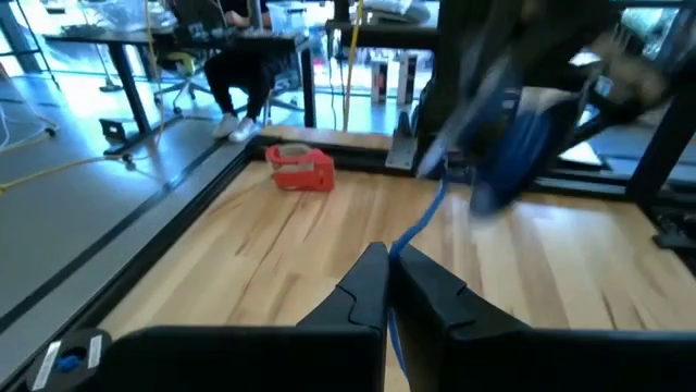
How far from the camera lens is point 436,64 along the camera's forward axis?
1.907 ft

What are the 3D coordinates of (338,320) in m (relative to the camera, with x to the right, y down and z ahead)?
(-0.002, 0.020, 0.060)

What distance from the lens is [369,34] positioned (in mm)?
996

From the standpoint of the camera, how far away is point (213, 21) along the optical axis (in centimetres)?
217.2

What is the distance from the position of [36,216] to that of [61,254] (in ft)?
1.67

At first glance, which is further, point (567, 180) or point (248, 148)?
point (248, 148)

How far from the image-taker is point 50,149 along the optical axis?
280.5 cm

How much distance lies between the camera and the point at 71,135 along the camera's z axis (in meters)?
3.03

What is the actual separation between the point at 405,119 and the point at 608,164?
1.374ft

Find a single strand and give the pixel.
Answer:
(419, 222)

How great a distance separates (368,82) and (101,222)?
2720mm

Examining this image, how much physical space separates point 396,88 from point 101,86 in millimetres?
3366

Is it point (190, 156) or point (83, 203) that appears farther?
point (190, 156)

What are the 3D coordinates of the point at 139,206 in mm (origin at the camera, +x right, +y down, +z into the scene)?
(-1303, 38, 2152)

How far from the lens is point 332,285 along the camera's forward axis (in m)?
0.46

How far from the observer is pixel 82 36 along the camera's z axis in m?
2.18

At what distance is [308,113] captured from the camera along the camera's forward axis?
103.31 inches

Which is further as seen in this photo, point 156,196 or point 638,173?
point 156,196
